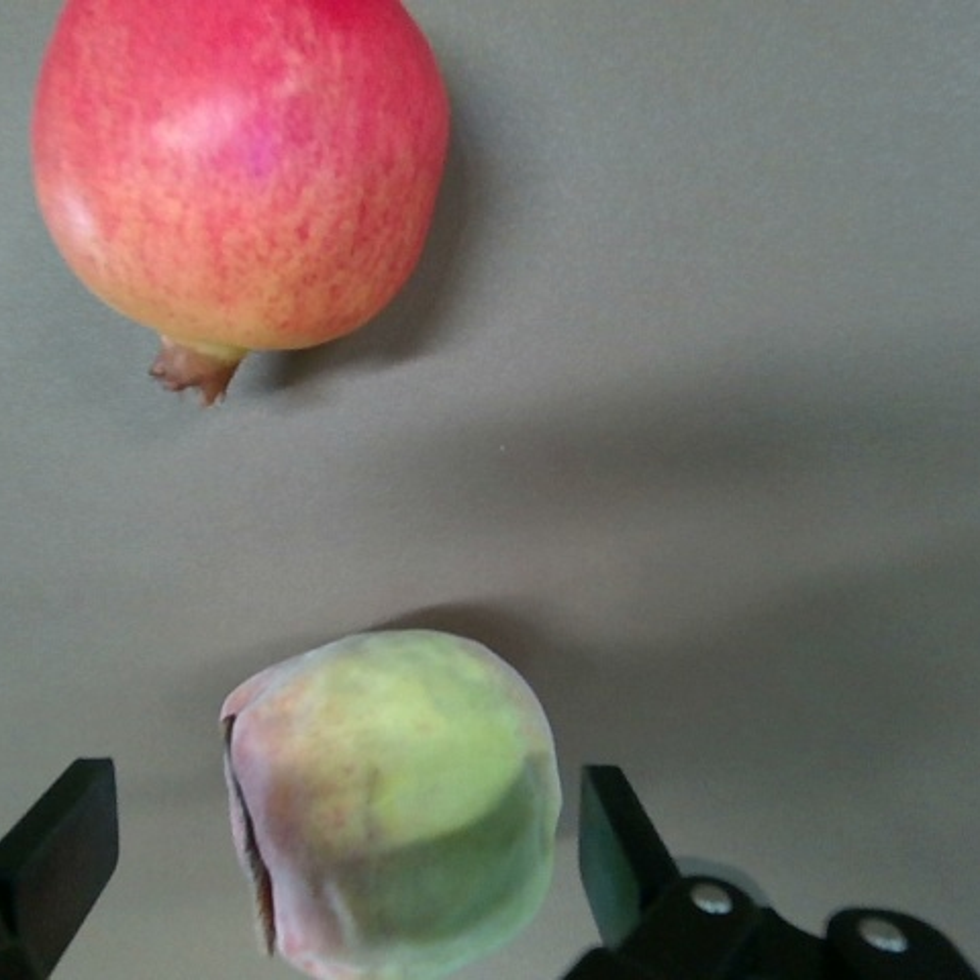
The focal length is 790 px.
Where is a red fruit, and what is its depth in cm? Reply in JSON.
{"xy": [241, 154], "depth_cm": 12.5}
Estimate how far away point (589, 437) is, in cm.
19.2
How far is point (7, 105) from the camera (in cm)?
19.7
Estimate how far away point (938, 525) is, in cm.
18.5
